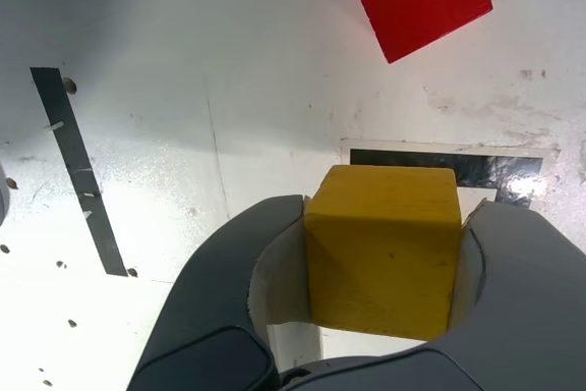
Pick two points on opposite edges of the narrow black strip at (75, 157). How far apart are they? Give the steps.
Real size: about 14.8 cm
Edge pixels: (44, 68), (115, 274)
Apparent size = sqrt((115 - 44)^2 + (274 - 68)^2) = 218 px
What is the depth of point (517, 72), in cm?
18.2
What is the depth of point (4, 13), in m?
0.220
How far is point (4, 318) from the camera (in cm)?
37.1
